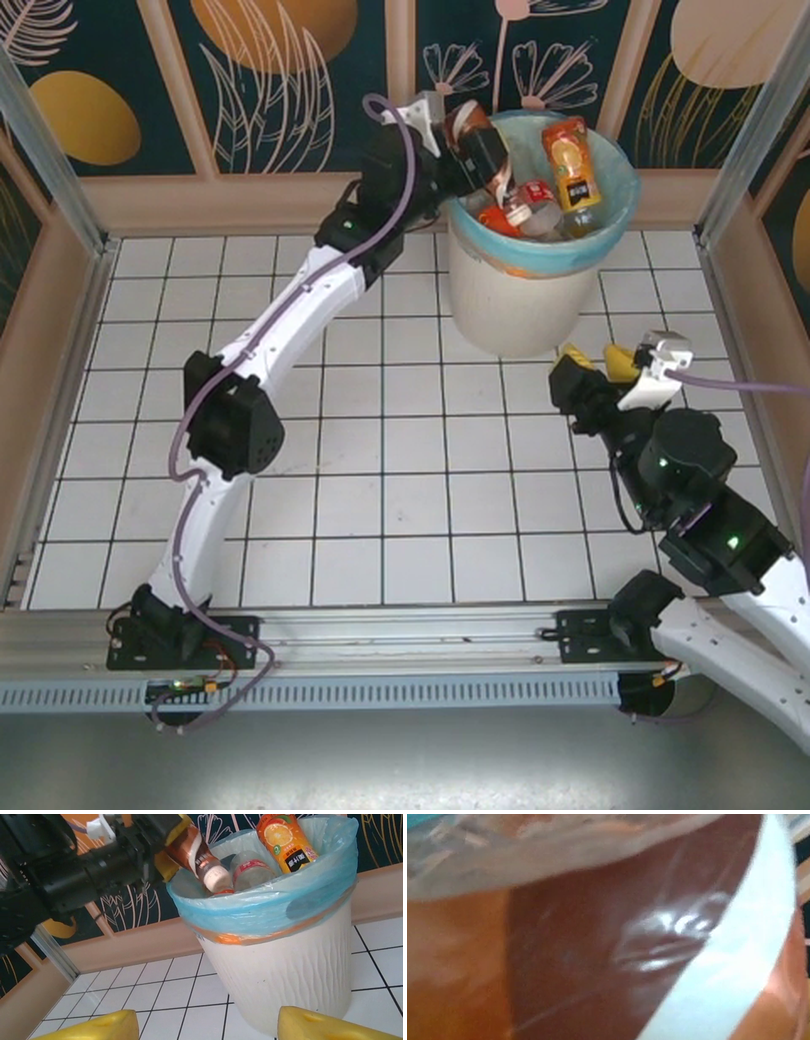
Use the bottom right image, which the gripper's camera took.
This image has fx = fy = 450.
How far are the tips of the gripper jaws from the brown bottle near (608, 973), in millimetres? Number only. 43
